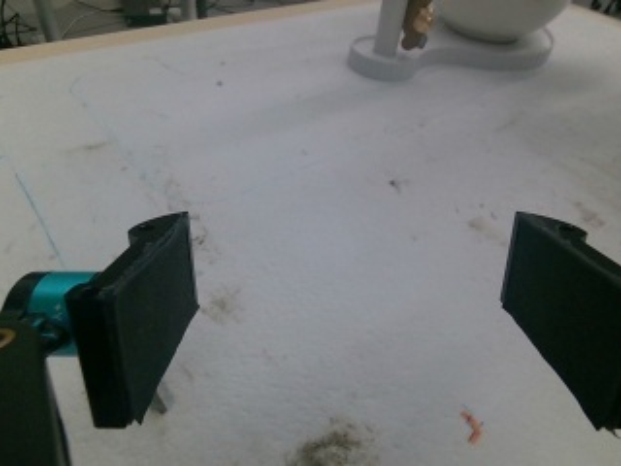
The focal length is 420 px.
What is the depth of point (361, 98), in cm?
31.8
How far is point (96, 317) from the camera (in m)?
0.067
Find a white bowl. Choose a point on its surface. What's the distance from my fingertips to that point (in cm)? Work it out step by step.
Where the fingertips would meet: at (348, 261), depth: about 11.4 cm
White bowl: at (488, 20), depth: about 36.7 cm
Ahead = object depth - fingertip depth = 36.7 - 11.4 = 25.3 cm
Right of the fingertips: about 14.4 cm
Down from the fingertips: about -19.4 cm
Straight-line distance = sqrt(ahead^2 + right^2 + down^2) = sqrt(25.3^2 + 14.4^2 + (-19.4)^2) = 35.0 cm
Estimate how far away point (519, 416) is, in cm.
15.6
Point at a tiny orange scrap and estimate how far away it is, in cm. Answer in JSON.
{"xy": [474, 422], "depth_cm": 15.3}
